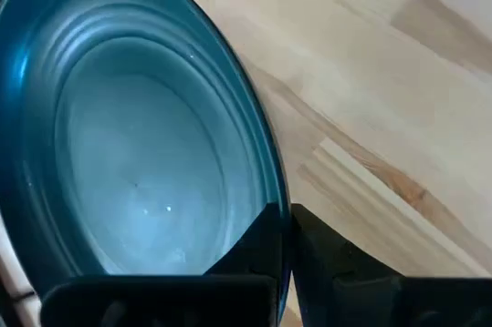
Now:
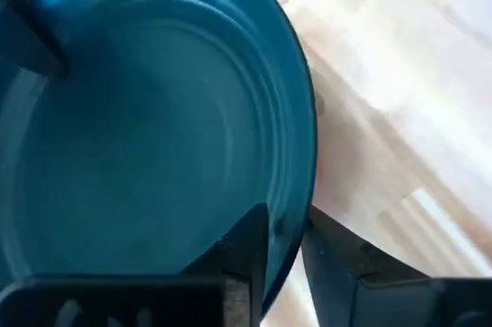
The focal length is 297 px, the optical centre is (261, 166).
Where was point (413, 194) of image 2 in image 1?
[321, 144]
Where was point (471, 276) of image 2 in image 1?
[374, 199]
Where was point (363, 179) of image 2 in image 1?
[280, 142]
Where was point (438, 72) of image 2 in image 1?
[320, 39]
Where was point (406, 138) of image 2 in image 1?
[307, 99]
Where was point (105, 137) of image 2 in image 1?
[27, 140]
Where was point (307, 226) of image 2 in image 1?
on the gripper
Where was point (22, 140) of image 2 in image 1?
out of view
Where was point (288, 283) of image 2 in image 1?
hidden
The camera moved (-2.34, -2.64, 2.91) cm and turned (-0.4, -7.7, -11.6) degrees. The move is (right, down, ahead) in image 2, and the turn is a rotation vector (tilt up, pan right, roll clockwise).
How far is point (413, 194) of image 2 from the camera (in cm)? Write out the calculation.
In image 1: (321, 144)
Lens distortion: small
With the camera's turn undone = (321, 144) rotated by (0.4, 7.7, 11.6) degrees = (367, 158)
Parallax in x = 367 - 413 = -46 px
Pixels from centre = 367 - 261 = 106 px
Depth = (focal length * move right - pixels from centre * move ahead) / parallax = (297 * (-2.34) - 106 * 2.91) / (-46) = (-694.98 - 308.46) / (-46) = -1003.44 / (-46) = 21.8 cm
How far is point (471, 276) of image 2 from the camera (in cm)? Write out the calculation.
In image 1: (374, 199)
Lens distortion: small
With the camera's turn undone = (374, 199) rotated by (0.4, 7.7, 11.6) degrees = (412, 226)
Parallax in x = 412 - 471 = -59 px
Pixels from centre = 412 - 261 = 151 px
Depth = (focal length * move right - pixels from centre * move ahead) / parallax = (297 * (-2.34) - 151 * 2.91) / (-59) = (-694.98 - 439.41) / (-59) = -1134.39 / (-59) = 19.2 cm
